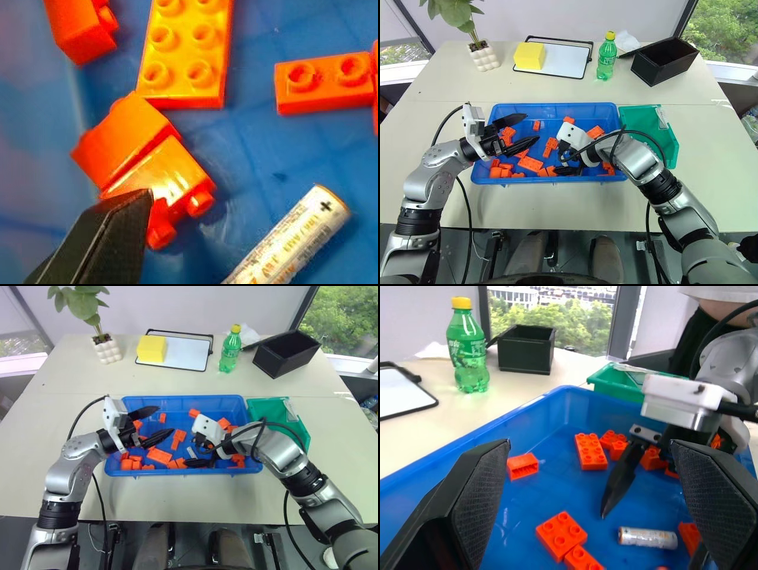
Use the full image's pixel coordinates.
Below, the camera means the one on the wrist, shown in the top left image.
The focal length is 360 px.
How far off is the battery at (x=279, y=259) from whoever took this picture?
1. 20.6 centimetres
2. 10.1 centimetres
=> 2
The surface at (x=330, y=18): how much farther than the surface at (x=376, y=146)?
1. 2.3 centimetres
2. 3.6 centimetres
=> 1
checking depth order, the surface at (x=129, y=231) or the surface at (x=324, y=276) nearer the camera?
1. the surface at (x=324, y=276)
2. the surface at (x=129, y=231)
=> 2
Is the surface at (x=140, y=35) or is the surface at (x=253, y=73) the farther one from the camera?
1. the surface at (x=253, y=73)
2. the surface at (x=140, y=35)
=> 2
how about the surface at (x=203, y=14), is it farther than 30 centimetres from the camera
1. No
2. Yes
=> 1
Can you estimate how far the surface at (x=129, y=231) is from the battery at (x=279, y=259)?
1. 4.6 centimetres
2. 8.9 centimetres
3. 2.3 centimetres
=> 1
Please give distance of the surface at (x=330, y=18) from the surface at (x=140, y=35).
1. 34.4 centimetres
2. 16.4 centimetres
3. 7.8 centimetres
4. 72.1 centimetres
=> 3
